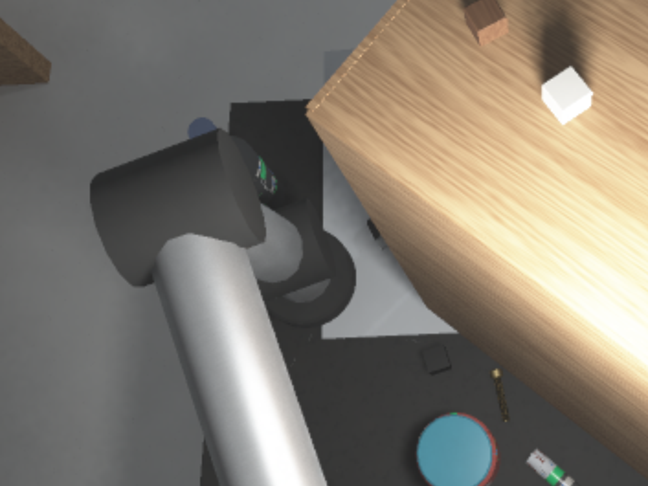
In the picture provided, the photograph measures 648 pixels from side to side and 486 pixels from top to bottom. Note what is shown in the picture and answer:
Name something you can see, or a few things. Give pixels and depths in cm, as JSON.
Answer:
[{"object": "block", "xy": [485, 21], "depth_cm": 52.8}, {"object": "jar", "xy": [458, 455], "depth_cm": 96.8}, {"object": "battery", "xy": [557, 477], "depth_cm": 102.1}]

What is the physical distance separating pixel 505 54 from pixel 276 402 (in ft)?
0.958

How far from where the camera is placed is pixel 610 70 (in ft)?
1.713

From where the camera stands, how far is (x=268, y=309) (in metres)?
1.136

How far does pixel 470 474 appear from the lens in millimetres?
960

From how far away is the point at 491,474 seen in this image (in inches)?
38.31

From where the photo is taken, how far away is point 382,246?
1147 mm

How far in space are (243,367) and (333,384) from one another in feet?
1.595

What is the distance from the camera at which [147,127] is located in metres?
2.045

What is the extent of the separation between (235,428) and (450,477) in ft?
1.273

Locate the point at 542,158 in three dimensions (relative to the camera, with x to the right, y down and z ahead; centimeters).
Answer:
(12.6, -4.8, 51.8)

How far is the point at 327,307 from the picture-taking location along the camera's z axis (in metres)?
1.118

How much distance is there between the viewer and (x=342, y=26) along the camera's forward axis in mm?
2003

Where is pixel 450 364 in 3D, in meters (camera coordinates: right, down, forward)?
(0.153, 0.146, 1.101)
